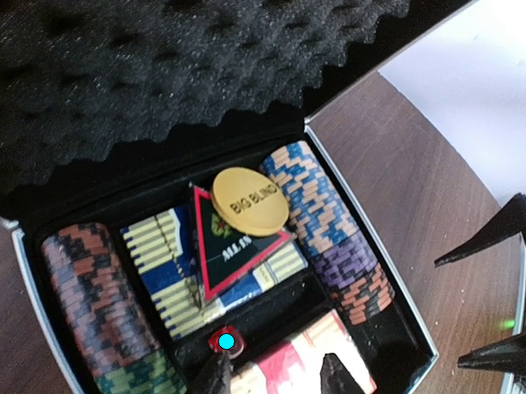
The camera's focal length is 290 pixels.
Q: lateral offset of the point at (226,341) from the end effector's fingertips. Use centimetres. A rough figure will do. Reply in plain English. 3 centimetres to the left, more or less.
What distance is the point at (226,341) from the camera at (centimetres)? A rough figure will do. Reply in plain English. Maybe 14 centimetres.
